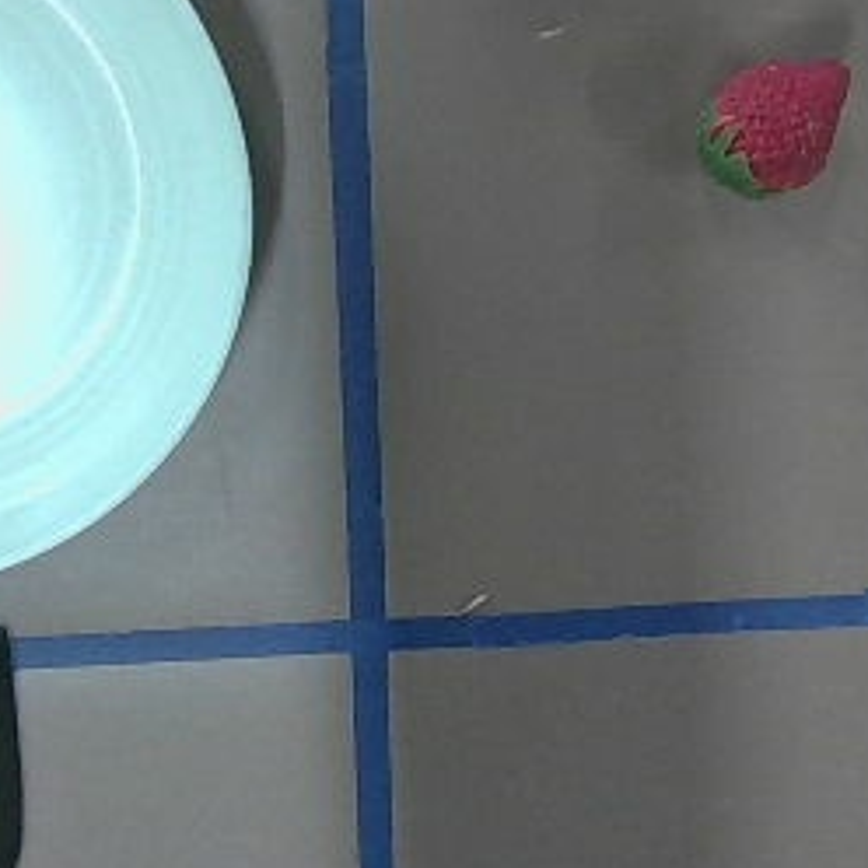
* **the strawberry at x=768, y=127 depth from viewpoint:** 15.5 inches
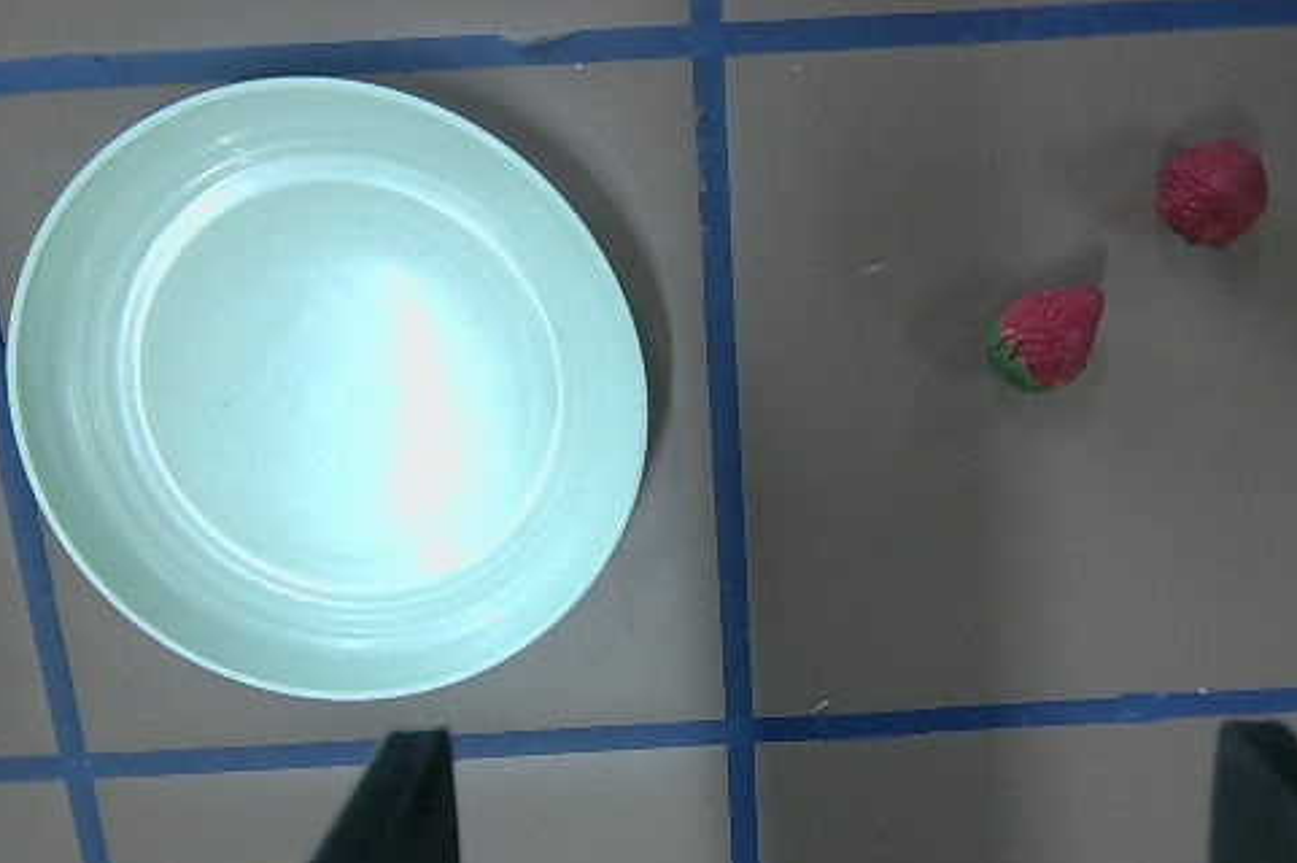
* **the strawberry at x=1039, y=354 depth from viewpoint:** 15.6 inches
